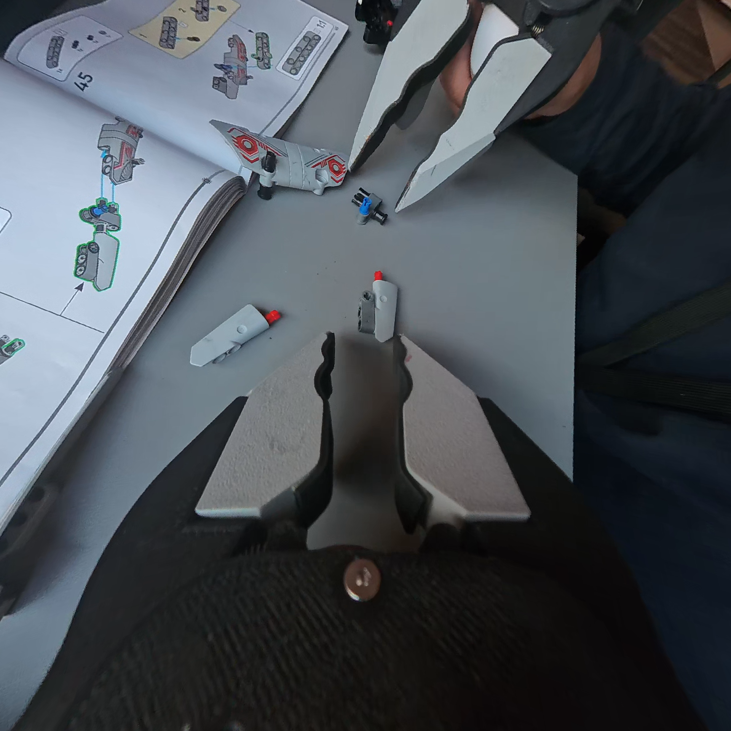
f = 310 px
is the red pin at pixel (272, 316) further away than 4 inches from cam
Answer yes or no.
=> Yes.
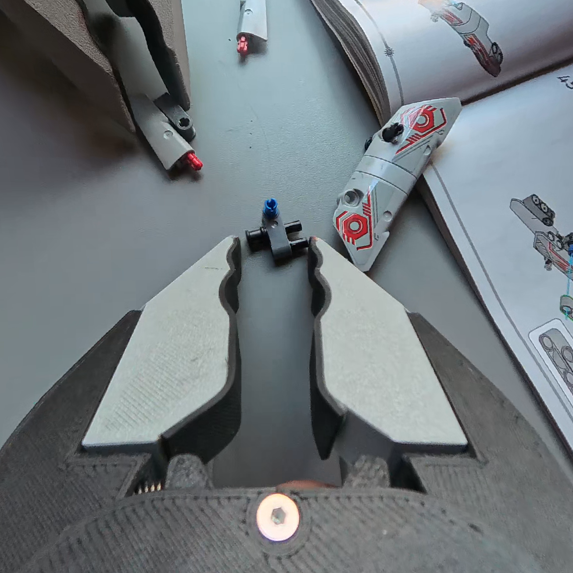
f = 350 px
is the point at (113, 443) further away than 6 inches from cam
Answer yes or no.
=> No.
